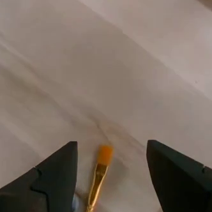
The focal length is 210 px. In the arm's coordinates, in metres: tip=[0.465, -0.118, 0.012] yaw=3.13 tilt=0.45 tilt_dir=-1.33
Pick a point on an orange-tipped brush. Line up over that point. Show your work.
Orange-tipped brush: at (97, 181)
Going straight down, the gripper lands at: (116, 144)
Offset right in the picture ≈ -0.012 m
Offset up in the picture ≈ -0.021 m
Picture right, in the arm's axes = (cos(yaw), sin(yaw)) = (cos(3.13), sin(3.13)) = (-1.000, 0.012)
Picture up, in the arm's axes = (-sin(yaw), cos(yaw)) = (-0.012, -1.000)
Move = offset right × picture right + offset up × picture up = -0.012 × (-1.000, 0.012) + (-0.021) × (-0.012, -1.000) = (0.012, 0.021) m
New position = tip + move = (0.465, -0.118) + (0.012, 0.021) = (0.477, -0.097) m
Length of the move = √(0.012² + 0.021²) = 0.024 m
Lined up before the move (within 0.02 m)? 0.024 ≥ 0.02, so no
